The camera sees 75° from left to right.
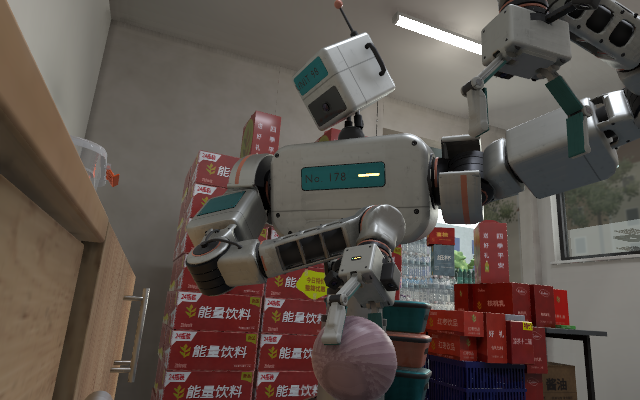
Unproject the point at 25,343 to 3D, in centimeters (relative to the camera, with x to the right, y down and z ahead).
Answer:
(-14.1, 6.9, 20.0)

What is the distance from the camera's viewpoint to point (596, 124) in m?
0.729

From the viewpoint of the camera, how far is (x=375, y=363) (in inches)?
21.53

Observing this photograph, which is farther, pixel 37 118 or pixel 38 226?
pixel 38 226

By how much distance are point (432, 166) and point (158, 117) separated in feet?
9.368

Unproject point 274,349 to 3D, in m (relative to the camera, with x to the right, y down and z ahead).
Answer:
(-0.214, 0.702, 1.957)

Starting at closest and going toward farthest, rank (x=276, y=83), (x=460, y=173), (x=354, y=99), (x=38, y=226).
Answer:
(x=38, y=226) < (x=460, y=173) < (x=354, y=99) < (x=276, y=83)

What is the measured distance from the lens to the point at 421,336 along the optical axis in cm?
112.2

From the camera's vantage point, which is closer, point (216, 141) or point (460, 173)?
point (460, 173)

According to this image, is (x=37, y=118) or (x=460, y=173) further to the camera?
(x=460, y=173)

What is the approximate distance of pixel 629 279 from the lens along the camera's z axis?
366.3 cm

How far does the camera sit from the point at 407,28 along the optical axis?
10.114 ft

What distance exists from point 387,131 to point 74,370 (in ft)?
13.236

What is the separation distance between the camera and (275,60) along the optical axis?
371.4cm

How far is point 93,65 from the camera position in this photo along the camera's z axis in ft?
9.659

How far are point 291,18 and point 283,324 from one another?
2291mm

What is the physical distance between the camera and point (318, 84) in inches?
40.75

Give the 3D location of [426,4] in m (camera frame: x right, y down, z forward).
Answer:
(0.747, -1.372, 2.923)

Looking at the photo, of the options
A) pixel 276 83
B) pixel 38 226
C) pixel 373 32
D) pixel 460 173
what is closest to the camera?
pixel 38 226

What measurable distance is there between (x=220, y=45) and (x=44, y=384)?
11.984ft

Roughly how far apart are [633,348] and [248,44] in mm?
4165

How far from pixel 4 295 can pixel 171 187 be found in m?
3.221

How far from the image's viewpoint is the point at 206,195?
1.968m
